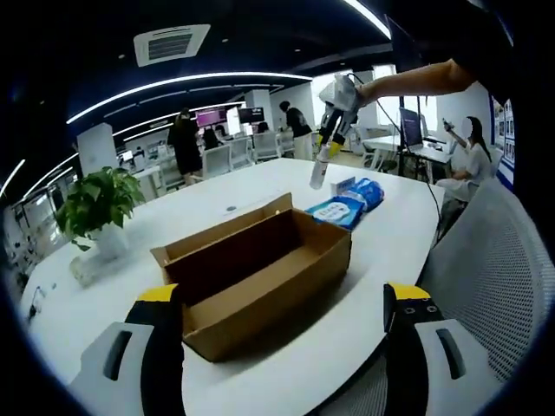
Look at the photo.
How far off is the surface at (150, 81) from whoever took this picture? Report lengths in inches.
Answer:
101.5in
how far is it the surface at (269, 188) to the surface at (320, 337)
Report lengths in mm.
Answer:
655mm
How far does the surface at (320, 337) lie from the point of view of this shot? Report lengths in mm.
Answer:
209mm
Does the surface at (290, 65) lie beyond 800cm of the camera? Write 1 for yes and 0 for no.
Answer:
0
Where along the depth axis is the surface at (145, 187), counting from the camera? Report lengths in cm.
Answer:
239.5cm
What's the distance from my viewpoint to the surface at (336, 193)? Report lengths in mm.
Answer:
584mm
